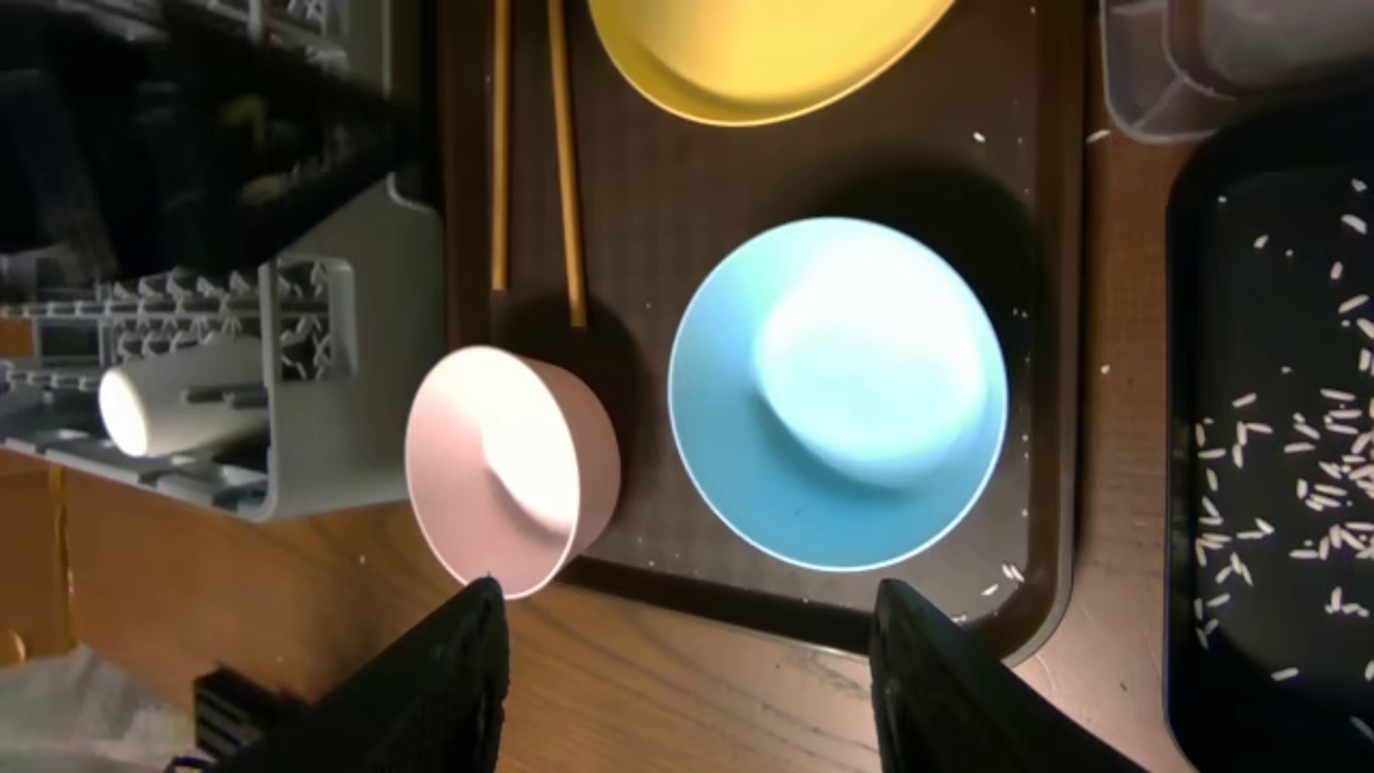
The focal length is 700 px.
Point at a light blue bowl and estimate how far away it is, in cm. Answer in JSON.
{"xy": [838, 368], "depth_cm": 27.2}
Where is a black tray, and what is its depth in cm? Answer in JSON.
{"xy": [690, 183], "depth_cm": 31.0}
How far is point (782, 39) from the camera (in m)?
0.278
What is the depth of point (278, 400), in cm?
33.6
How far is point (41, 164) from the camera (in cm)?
17.2
